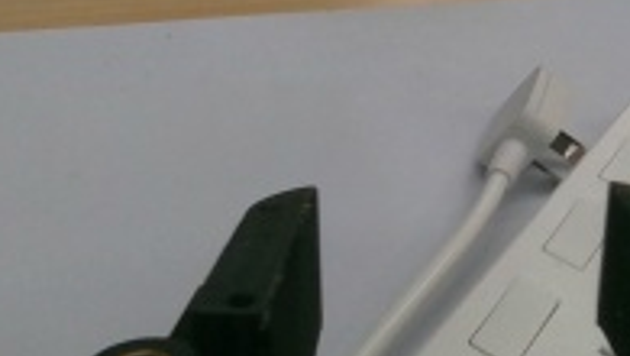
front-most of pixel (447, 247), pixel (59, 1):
pixel (447, 247)
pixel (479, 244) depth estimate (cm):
24.3
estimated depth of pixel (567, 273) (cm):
20.0
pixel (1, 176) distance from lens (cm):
26.4
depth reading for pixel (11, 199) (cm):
25.4
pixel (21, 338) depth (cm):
21.2
